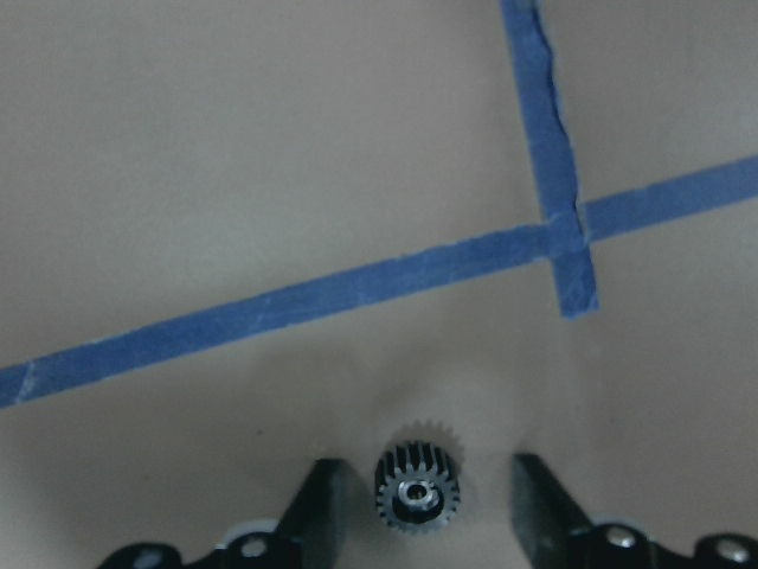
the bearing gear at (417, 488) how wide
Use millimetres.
That'd be about 21 millimetres.
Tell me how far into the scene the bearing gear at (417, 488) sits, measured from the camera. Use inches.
5.7 inches, roughly.
